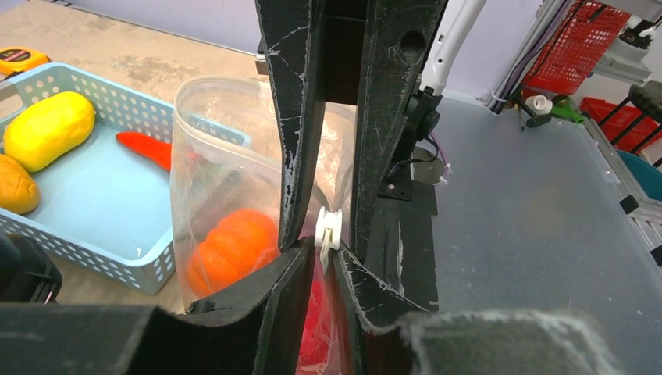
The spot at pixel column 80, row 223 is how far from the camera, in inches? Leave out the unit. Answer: 15.3
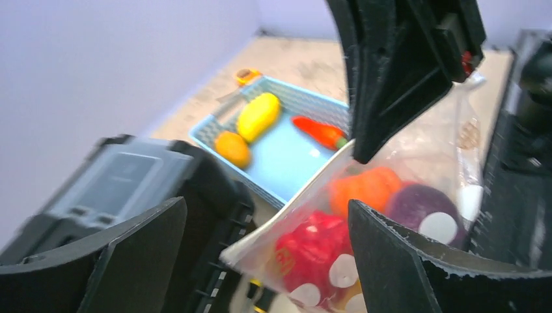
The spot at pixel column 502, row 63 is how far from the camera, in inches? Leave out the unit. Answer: 22.6
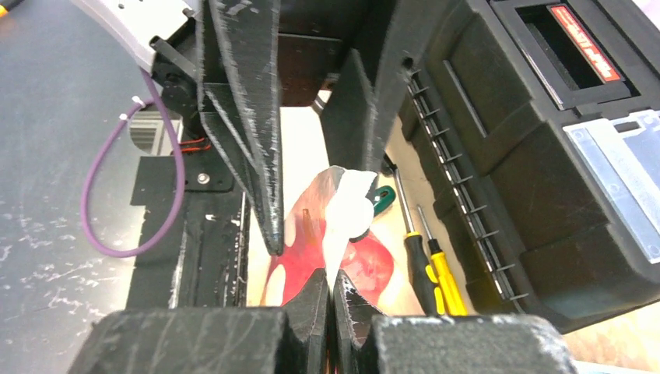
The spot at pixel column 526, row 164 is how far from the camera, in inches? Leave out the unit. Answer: 10.4
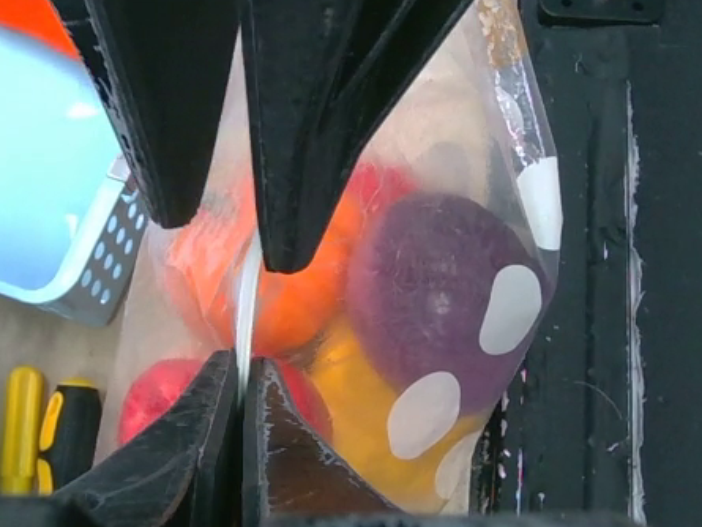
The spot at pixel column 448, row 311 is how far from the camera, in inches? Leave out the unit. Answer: 8.1
